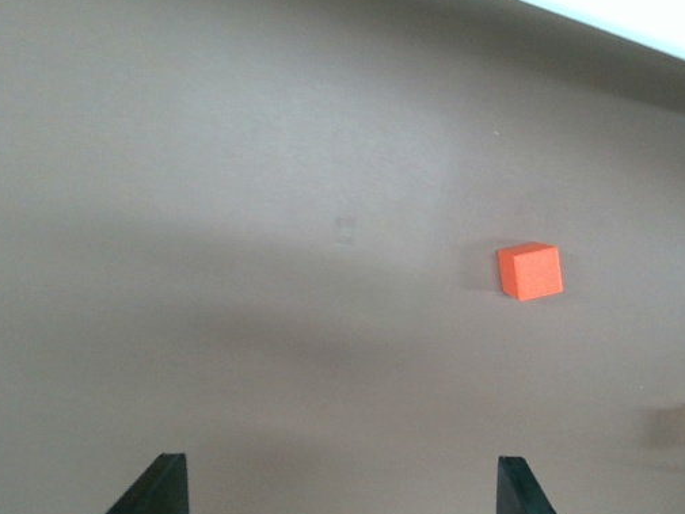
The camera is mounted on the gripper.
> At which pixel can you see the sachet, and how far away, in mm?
This image doesn't seem to have a sachet in it.
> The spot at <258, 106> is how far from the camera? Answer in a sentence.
It's 539 mm away.
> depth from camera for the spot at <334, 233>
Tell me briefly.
562 mm from the camera.
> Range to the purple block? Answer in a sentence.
I can't spot any purple block.
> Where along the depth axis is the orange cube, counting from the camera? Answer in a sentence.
I'd say 539 mm.
